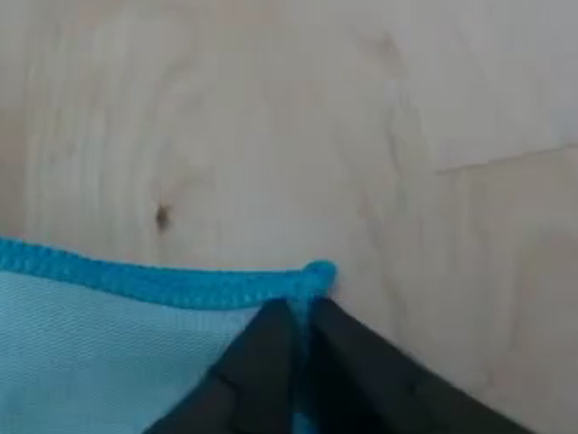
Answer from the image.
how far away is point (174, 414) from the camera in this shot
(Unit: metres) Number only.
0.062
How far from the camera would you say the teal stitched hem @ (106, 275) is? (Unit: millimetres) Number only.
100
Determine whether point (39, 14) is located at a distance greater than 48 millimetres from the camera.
Yes.
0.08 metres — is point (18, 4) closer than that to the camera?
No.
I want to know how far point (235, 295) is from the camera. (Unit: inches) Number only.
3.8
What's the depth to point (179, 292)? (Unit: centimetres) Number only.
9.7
